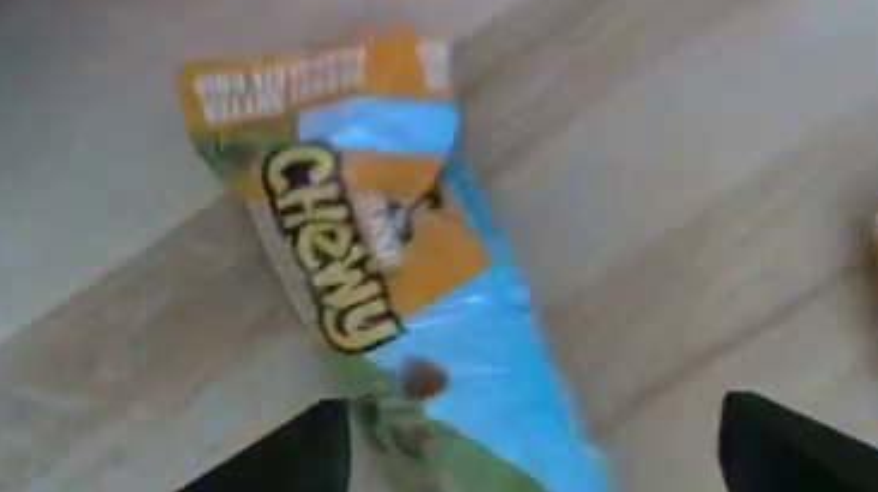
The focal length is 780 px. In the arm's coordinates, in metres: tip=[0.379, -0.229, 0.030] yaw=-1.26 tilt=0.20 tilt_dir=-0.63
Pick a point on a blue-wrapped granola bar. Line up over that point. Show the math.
Blue-wrapped granola bar: pixel (418, 325)
Where the gripper would land: (515, 395)
Offset right in the picture ≈ -0.015 m
Offset up in the picture ≈ 0.012 m
Picture right, in the arm's axes = (cos(yaw), sin(yaw)) = (cos(-1.26), sin(-1.26)) = (0.306, -0.952)
Picture up, in the arm's axes = (-sin(yaw), cos(yaw)) = (0.952, 0.306)
Move = offset right × picture right + offset up × picture up = -0.015 × (0.306, -0.952) + 0.012 × (0.952, 0.306) = (0.007, 0.018) m
Goal = tip + move = (0.379, -0.229) + (0.007, 0.018) = (0.386, -0.211) m
Distance to move = √(0.007² + 0.018²) = 0.019 m
Lined up to begin with (within 0.02 m)? 0.019 < 0.02, so yes
